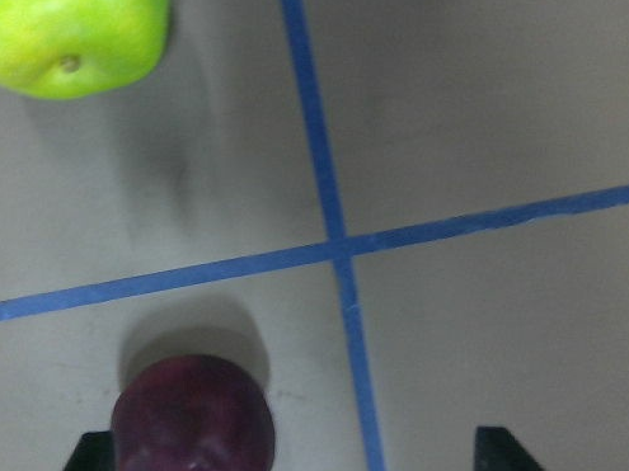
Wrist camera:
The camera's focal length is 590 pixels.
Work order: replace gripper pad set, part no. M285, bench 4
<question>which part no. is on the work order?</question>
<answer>The part number is M285.</answer>
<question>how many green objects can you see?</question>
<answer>There is one green object.</answer>
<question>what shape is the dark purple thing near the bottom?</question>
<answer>It is round.</answer>
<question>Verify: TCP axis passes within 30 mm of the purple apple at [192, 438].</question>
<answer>no</answer>
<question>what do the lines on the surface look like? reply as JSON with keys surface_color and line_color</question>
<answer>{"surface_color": "grey", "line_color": "blue"}</answer>
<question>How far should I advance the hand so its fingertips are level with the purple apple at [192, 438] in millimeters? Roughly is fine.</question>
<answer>That'd be 73 mm.</answer>
